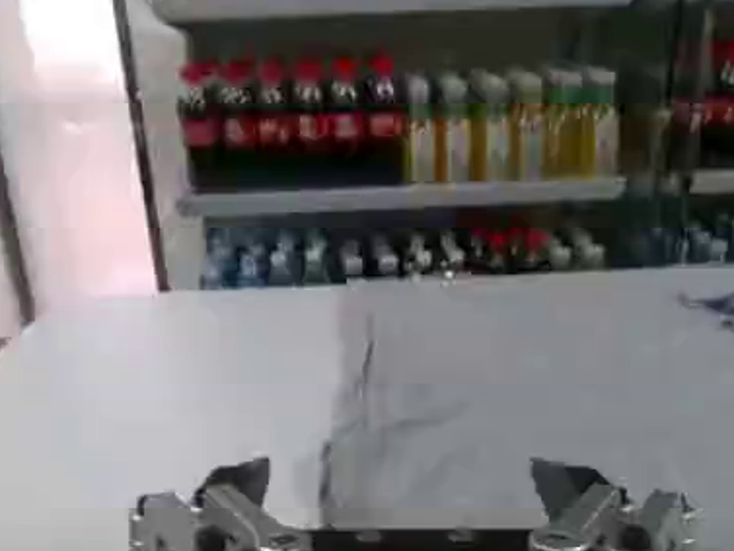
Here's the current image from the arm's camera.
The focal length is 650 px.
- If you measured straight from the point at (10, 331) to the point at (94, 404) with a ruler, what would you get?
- 190.0 centimeters.
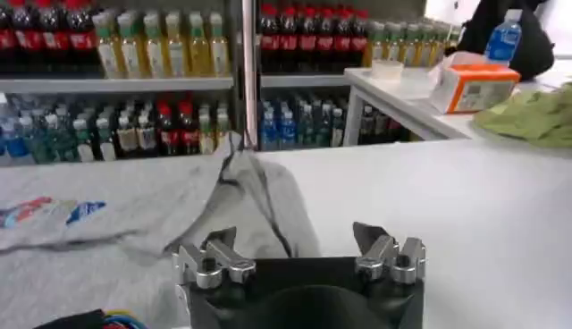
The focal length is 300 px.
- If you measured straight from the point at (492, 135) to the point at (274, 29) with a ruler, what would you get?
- 80.6 centimeters.
